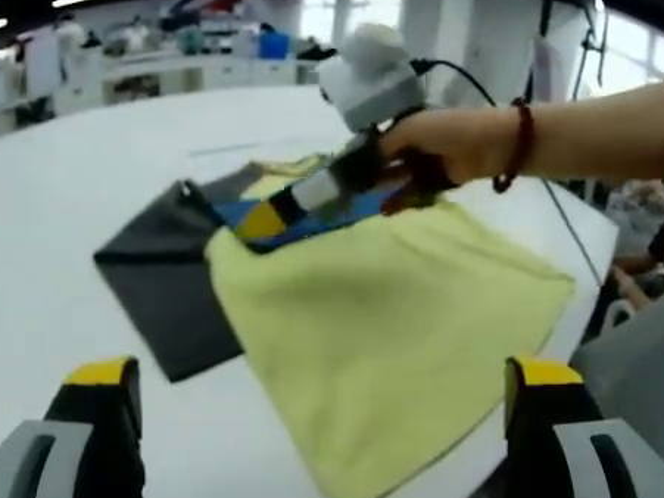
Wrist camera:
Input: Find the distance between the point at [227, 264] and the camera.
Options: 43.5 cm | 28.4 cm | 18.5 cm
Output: 28.4 cm
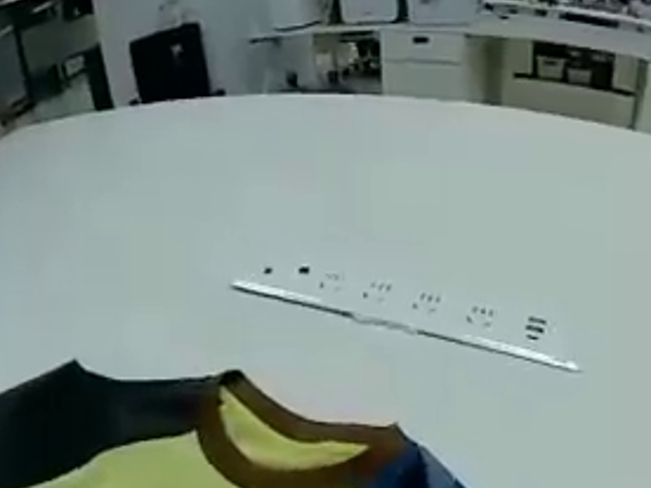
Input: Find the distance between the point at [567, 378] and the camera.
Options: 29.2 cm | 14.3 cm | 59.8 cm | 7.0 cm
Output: 29.2 cm
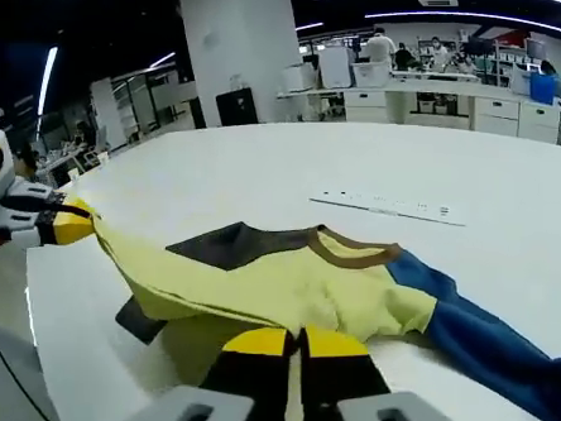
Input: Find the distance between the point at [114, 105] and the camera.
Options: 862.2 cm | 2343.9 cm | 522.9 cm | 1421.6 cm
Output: 522.9 cm
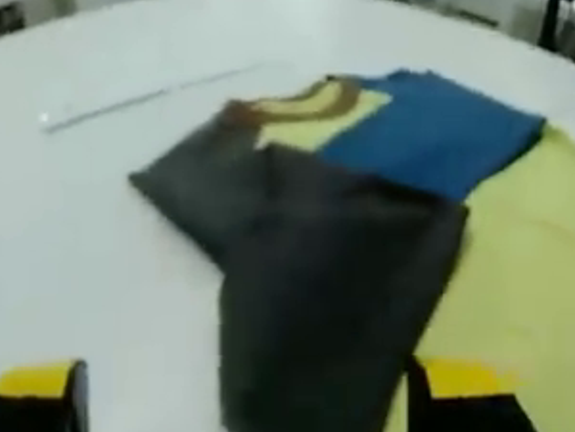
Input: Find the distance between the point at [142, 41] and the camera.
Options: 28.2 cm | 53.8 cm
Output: 53.8 cm
